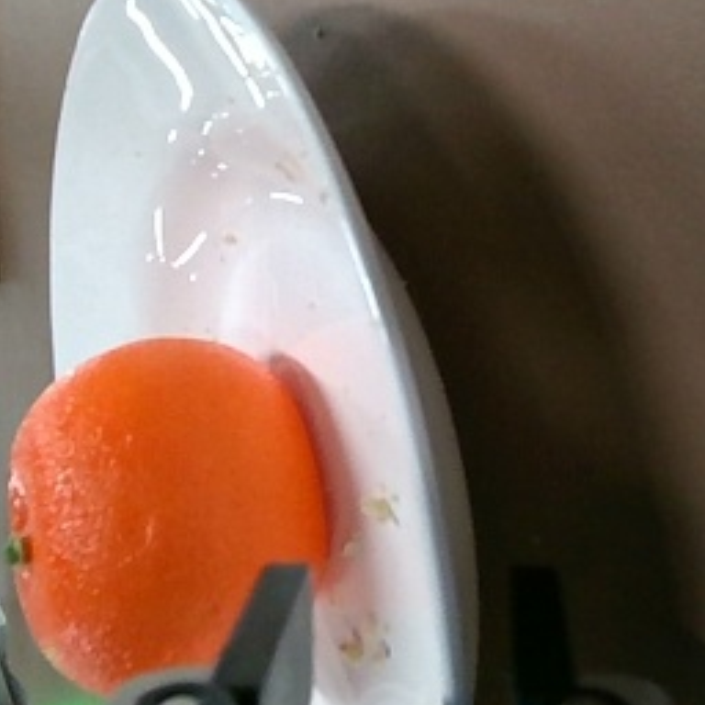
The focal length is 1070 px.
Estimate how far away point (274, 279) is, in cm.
24.2
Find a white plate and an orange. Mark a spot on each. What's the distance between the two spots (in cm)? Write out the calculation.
White plate: pixel (227, 133), depth ≈ 24.0 cm
Orange: pixel (158, 499), depth ≈ 20.2 cm
Offset across the image ≈ 7.3 cm
Depth offset = 24.0 − 20.2 = 3.8 cm
Distance = √(offset across the image² + depth offset²) = √(7.3² + 3.8²) = 8.2 cm
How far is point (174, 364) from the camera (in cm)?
21.8
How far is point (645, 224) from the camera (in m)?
0.15
